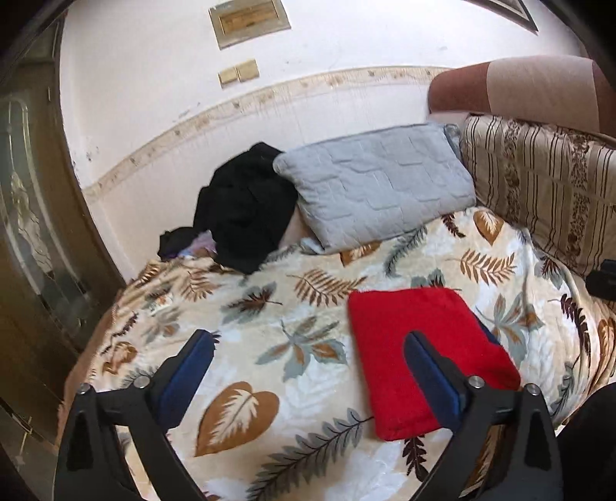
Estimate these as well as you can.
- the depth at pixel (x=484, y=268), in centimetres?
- 42.9 centimetres
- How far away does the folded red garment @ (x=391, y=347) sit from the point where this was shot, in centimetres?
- 30.8 centimetres
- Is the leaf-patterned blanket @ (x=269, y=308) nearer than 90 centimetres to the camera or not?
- yes
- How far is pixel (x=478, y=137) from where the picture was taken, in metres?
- 0.519 metres
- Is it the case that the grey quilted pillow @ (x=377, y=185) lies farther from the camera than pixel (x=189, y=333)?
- yes
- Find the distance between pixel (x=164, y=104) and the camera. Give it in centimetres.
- 76.6 centimetres
